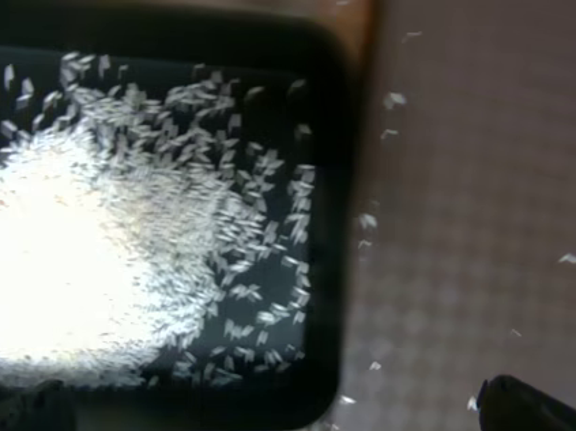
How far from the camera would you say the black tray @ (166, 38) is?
21.1 cm from the camera.

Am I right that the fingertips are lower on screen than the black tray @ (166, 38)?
Yes.

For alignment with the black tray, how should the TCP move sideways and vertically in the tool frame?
Approximately 5.1 cm left and 6.9 cm up.

